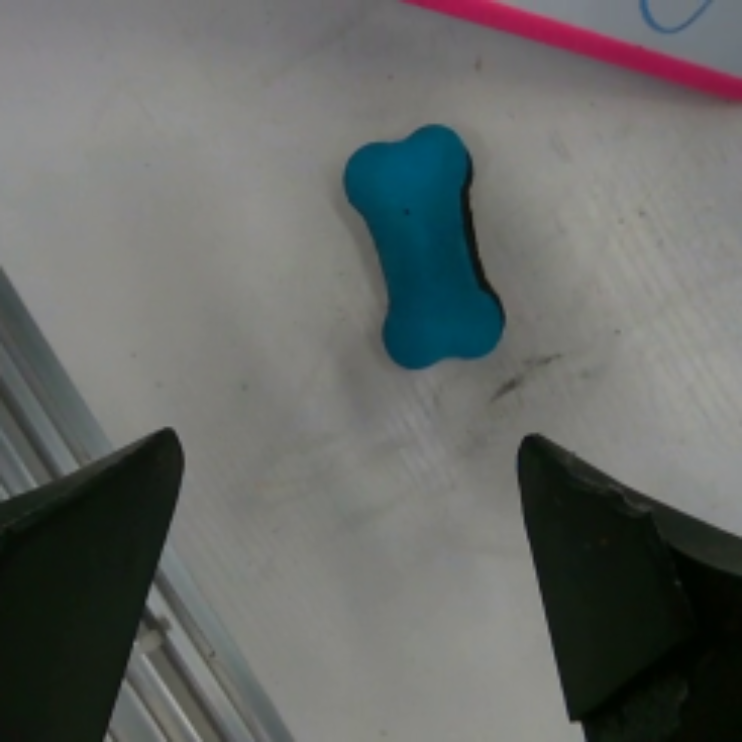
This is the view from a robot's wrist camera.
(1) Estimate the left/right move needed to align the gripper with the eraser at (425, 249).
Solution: To be in line with the eraser at (425, 249), the fingertips should slide 22 millimeters right.
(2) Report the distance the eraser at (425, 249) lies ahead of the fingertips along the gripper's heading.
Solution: Along the tool axis, the eraser at (425, 249) sits beyond the tool tip by 70 millimeters.
